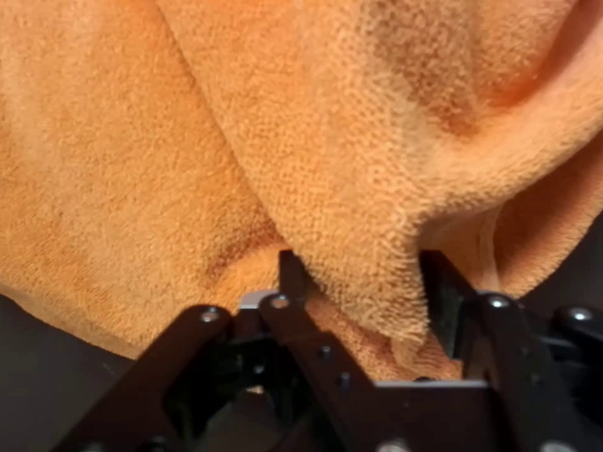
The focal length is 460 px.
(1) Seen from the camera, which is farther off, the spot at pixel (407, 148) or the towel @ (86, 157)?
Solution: The towel @ (86, 157).
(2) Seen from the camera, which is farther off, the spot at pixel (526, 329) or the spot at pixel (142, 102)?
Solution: The spot at pixel (142, 102).
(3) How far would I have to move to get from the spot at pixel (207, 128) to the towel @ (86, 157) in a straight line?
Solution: 0.057 m.
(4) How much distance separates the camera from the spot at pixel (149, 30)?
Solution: 0.168 m.
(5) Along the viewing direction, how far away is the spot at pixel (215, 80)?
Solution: 0.153 m.
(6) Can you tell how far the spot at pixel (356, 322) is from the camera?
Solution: 0.155 m.
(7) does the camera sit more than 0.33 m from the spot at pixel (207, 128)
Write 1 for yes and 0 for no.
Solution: 0
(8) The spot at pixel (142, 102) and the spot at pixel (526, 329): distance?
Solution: 0.147 m.
